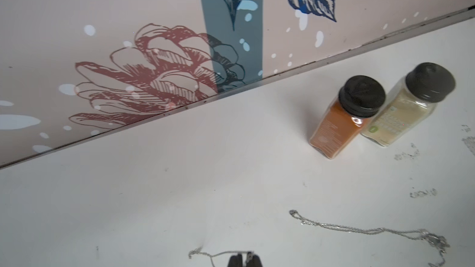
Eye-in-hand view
**What width must the gripper clear to close on the orange-powder jar? Round it.**
4 cm

**longest dimension the orange-powder jar
Round it.**
10 cm

**Depth reading at the orange-powder jar? Round it.**
21 cm

